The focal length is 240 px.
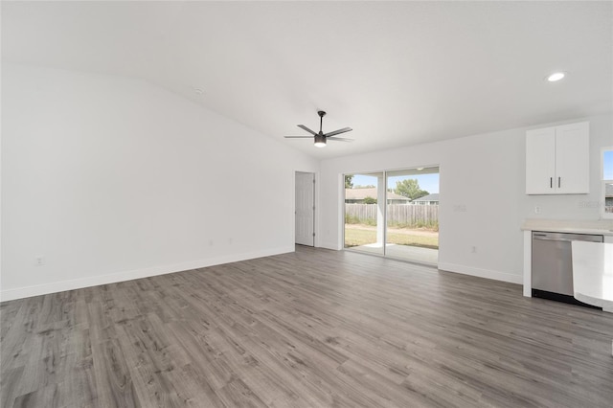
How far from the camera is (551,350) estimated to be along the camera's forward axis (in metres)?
2.18

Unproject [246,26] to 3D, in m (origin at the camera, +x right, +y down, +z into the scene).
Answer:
(-0.70, -2.09, 2.77)

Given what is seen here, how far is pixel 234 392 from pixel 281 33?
3.52 meters

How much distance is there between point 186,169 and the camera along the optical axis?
4.87 metres

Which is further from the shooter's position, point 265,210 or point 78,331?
point 265,210

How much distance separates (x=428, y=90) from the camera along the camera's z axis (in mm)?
3312

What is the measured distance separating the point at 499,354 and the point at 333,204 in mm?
5093

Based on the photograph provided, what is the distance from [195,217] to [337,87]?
375 centimetres

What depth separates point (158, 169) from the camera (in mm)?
4555

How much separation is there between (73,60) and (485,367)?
6.33 m

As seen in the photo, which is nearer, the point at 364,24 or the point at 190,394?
the point at 190,394

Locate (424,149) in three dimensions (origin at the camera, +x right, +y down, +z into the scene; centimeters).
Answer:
(256, -117, 511)

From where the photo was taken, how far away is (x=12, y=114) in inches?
134

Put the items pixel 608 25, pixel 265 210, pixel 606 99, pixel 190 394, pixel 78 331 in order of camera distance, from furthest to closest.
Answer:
1. pixel 265 210
2. pixel 606 99
3. pixel 78 331
4. pixel 608 25
5. pixel 190 394

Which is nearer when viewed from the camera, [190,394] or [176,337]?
[190,394]

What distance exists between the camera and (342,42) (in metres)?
2.71

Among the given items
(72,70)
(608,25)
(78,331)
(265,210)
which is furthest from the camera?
(265,210)

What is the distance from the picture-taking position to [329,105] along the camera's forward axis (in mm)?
4102

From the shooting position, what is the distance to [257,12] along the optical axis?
8.41 feet

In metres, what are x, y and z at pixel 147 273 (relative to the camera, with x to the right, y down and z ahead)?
(-2.94, 1.28, 4.36)

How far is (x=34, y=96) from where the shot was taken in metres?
3.55

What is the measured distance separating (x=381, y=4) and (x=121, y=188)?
15.5 ft

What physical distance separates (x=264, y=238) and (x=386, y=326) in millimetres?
4024
